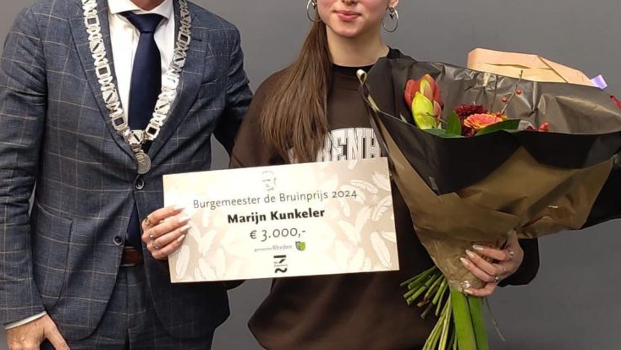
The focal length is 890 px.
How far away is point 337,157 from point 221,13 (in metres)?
0.73

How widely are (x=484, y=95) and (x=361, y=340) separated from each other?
44cm

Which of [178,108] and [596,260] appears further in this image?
[596,260]

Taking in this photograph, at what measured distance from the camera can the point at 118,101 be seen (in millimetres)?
1518

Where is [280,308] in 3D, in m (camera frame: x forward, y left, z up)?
(1.56, 0.05, -0.23)

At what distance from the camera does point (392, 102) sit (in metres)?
1.38

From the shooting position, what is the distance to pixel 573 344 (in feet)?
6.70

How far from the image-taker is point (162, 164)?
5.10 feet

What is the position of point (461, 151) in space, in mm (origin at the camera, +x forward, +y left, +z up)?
(1218, -205, 32)

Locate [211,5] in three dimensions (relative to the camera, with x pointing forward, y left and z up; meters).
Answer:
(2.10, 0.24, 0.41)

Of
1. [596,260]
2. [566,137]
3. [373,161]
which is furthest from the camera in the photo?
[596,260]

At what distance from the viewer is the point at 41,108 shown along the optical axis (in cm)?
152

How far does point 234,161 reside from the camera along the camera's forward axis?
1584 millimetres

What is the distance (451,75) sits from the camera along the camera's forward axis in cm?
142

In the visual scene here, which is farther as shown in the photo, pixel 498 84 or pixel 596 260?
pixel 596 260

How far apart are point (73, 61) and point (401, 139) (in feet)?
1.99

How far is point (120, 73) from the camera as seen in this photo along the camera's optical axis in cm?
154

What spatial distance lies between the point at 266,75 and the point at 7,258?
0.81 m

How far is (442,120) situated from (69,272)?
0.69 m

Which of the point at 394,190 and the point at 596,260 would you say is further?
the point at 596,260

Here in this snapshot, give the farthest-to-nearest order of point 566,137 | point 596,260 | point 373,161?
1. point 596,260
2. point 373,161
3. point 566,137

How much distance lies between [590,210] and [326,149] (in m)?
0.44

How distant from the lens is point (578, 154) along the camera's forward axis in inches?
48.2
